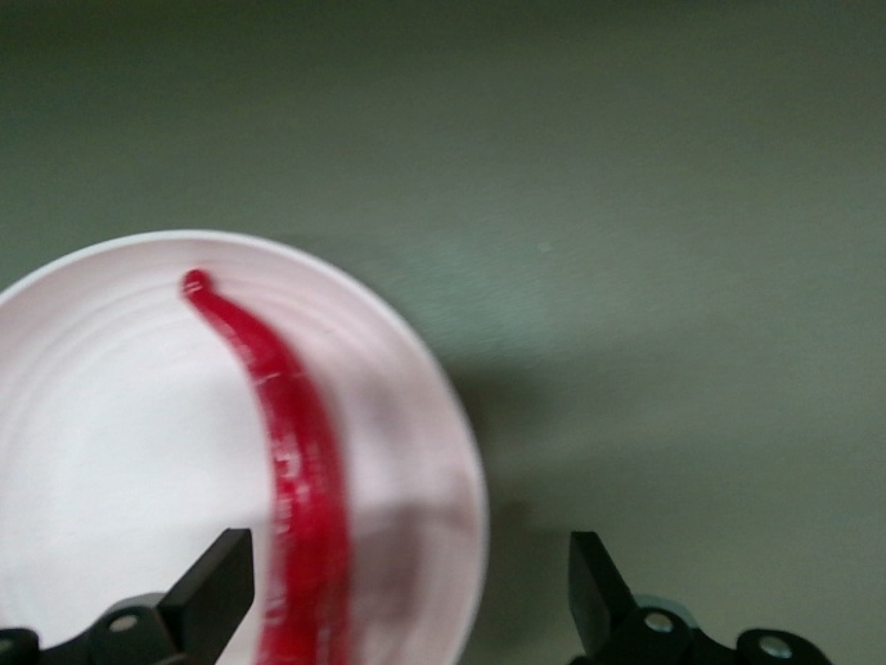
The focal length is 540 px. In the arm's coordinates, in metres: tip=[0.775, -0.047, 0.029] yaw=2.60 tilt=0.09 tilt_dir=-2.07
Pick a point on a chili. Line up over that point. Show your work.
Chili: at (284, 444)
Going straight down, the gripper lands at: (418, 515)
Offset right in the picture ≈ -0.043 m
Offset up in the picture ≈ 0.028 m
Picture right, in the arm's axes = (cos(yaw), sin(yaw)) = (cos(2.60), sin(2.60)) = (-0.857, 0.516)
Picture up, in the arm's axes = (-sin(yaw), cos(yaw)) = (-0.516, -0.857)
Move = offset right × picture right + offset up × picture up = -0.043 × (-0.857, 0.516) + 0.028 × (-0.516, -0.857) = (0.022, -0.046) m
New position = tip + move = (0.775, -0.047) + (0.022, -0.046) = (0.797, -0.093) m
Length of the move = √(0.022² + (-0.046)²) = 0.051 m
Already lined up (within 0.02 m)? 0.051 ≥ 0.02, so no
